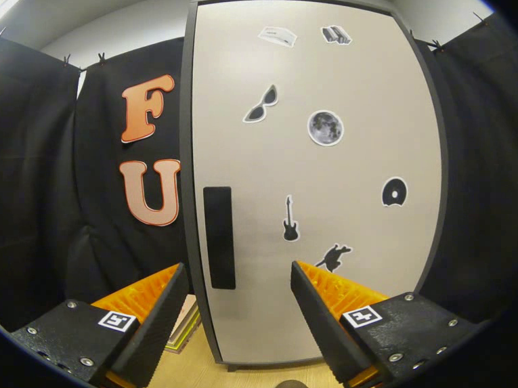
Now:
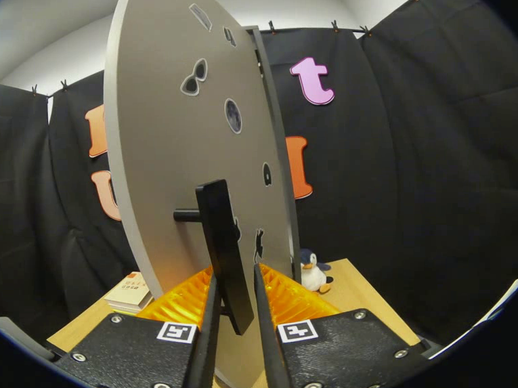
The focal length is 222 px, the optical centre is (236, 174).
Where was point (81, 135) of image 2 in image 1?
[114, 116]
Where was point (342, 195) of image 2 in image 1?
hidden
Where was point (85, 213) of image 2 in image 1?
[105, 208]
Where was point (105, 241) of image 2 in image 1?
[124, 243]
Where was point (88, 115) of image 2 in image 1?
[126, 93]
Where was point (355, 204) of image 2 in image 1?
hidden
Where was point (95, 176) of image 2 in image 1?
[124, 166]
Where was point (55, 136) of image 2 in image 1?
[82, 113]
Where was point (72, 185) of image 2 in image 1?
[93, 173]
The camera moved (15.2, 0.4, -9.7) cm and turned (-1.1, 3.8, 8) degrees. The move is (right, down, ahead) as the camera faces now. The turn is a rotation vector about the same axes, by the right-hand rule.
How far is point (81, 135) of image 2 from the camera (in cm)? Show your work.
Match in image 1: (114, 116)
Lens distortion: too large to triangulate
Depth by eye ≈ 93.8 cm
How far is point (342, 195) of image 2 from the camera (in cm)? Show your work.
Match in image 1: hidden, so can't triangulate
Depth by eye ≈ 104.1 cm
